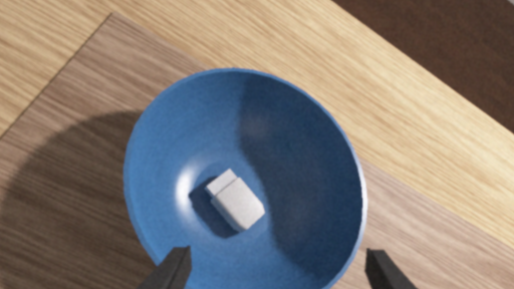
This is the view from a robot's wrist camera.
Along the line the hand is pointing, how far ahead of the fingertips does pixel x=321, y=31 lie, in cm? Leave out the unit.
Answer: 29.0
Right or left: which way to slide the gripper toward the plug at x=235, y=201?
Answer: left
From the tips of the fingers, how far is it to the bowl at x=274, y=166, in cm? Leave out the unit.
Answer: 15.9
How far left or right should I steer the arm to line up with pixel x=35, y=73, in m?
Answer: 0.175 to the left
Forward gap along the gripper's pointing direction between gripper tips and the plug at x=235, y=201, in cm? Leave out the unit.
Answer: 11.5
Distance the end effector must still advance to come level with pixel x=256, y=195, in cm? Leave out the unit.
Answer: 14.0
